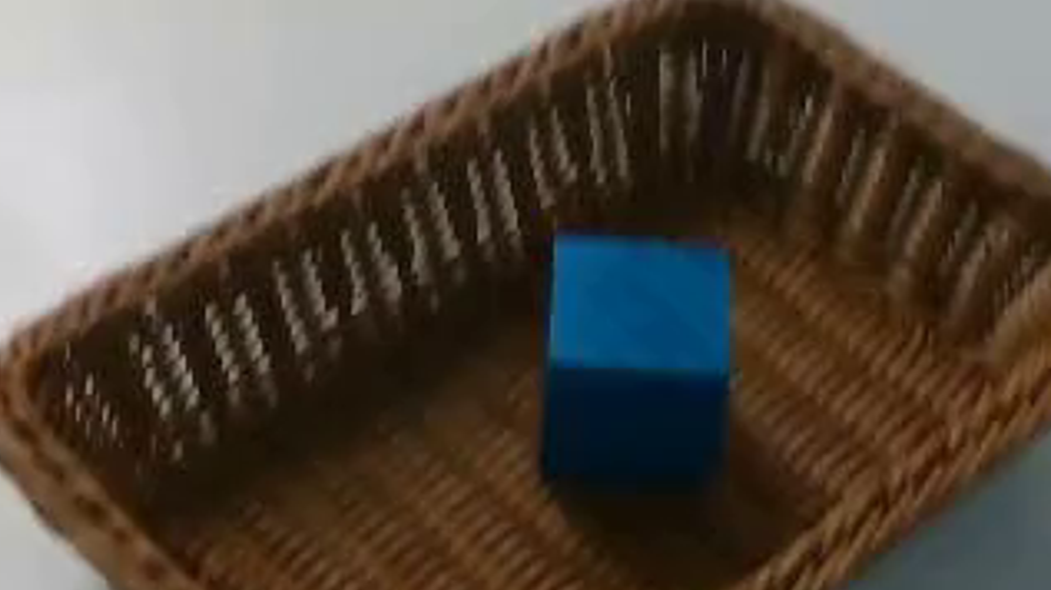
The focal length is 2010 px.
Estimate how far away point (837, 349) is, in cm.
62.5
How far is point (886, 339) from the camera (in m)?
0.630
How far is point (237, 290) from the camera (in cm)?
56.5
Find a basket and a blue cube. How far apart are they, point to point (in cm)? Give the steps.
Basket: at (276, 425), depth: about 58.9 cm
Blue cube: at (638, 343), depth: about 54.4 cm
Offset in the image plane: about 10.5 cm
Depth offset = 58.9 - 54.4 = 4.5 cm
Straight-line distance = sqrt(offset in the image plane^2 + depth offset^2) = sqrt(10.5^2 + 4.5^2) = 11.4 cm
